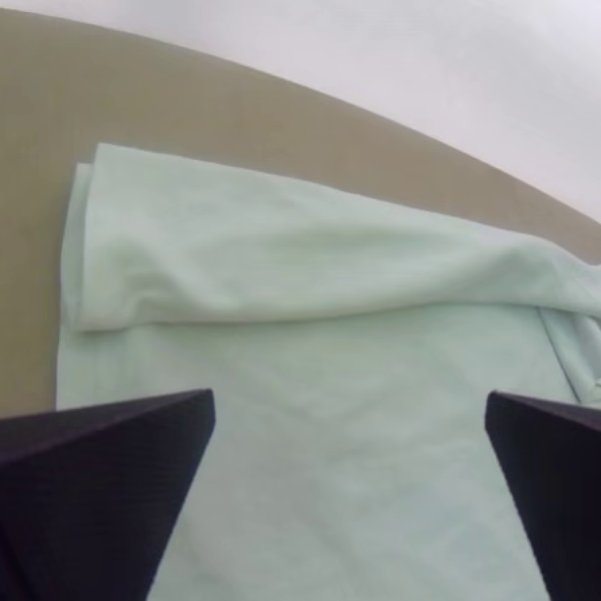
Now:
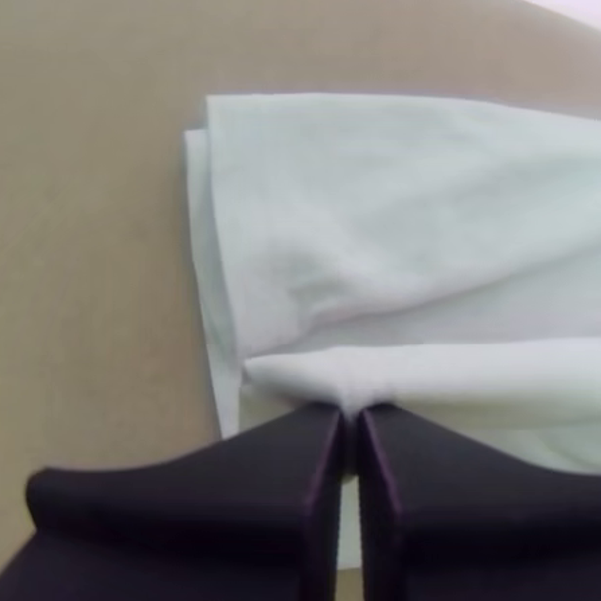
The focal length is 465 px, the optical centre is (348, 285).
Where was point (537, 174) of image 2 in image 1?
[349, 238]
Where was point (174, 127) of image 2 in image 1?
[72, 159]
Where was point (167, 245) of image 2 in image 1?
[47, 245]
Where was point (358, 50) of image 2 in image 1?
[223, 133]
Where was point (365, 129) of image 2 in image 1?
[210, 186]
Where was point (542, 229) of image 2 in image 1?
[349, 282]
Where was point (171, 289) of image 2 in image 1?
[42, 277]
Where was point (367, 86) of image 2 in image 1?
[224, 161]
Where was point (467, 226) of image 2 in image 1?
[279, 268]
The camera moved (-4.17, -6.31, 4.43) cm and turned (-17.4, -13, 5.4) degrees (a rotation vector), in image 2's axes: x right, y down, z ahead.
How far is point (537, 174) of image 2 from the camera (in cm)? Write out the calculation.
Match in image 1: (349, 238)
Lens distortion: too large to triangulate
Depth by eye ≈ 23.1 cm
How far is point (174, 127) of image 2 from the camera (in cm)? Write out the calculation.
Match in image 1: (72, 159)
Lens distortion: too large to triangulate
Depth by eye ≈ 20.6 cm
